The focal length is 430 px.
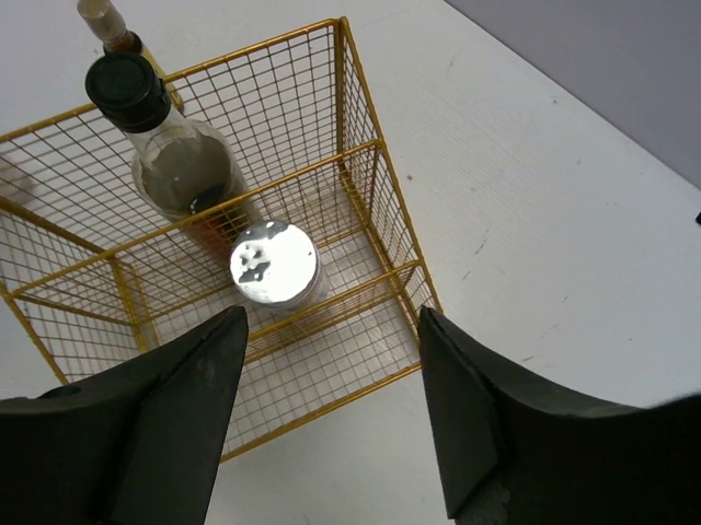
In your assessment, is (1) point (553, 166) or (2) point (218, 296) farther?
(1) point (553, 166)

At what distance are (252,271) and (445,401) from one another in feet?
0.62

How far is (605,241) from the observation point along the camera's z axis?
476 millimetres

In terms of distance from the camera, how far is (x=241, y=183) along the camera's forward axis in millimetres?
294

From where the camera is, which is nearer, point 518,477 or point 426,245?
point 518,477

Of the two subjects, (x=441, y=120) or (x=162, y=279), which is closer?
(x=162, y=279)

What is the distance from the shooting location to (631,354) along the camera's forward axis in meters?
0.45

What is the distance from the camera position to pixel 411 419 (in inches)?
16.99

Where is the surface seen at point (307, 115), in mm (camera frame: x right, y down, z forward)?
(-49, -172, 479)

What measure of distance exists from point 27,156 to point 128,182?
124 millimetres

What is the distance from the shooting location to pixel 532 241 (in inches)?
18.69

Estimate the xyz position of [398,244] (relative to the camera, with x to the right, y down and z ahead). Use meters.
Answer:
(0.051, -0.026, 0.461)

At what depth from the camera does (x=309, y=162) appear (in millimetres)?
494

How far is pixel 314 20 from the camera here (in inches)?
21.05

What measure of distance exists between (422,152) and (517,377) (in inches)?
17.40

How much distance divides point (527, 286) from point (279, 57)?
398 millimetres

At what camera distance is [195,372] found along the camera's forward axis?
99 mm
